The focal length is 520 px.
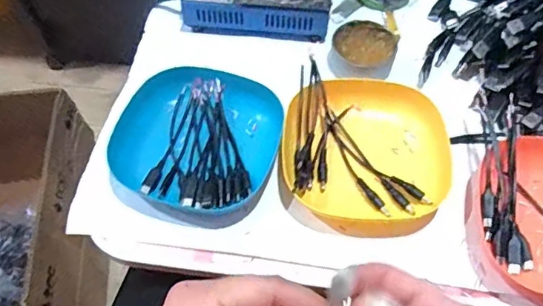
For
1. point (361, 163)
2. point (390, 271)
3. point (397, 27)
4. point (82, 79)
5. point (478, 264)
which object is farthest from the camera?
point (82, 79)

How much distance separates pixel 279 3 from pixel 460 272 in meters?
0.303

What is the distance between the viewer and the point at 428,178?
0.443m

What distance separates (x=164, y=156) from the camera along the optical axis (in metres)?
0.456

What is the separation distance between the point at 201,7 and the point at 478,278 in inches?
14.11

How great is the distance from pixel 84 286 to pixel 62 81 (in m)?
0.590

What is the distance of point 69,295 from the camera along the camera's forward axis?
2.577 feet

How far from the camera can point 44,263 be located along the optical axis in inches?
26.86

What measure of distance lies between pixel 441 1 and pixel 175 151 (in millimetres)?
338

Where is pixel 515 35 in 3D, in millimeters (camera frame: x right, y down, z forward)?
(223, -108, 473)

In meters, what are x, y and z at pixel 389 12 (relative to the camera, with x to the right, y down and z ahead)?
(0.127, -0.151, 0.557)

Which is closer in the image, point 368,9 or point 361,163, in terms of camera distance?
point 361,163

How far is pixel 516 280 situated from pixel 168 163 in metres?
0.297

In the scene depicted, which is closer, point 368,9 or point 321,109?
point 321,109

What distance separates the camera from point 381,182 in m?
0.443

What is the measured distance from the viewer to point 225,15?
20.67 inches

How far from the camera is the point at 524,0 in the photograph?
49.0 cm

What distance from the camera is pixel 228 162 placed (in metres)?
0.450

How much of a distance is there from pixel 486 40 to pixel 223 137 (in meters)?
0.262

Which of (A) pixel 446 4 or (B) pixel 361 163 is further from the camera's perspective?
(A) pixel 446 4

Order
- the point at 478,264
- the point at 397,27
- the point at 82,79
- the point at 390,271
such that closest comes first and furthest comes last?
1. the point at 390,271
2. the point at 478,264
3. the point at 397,27
4. the point at 82,79

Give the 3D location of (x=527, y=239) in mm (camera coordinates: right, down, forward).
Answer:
(206, 70, 416)

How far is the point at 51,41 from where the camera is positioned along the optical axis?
3.796 feet
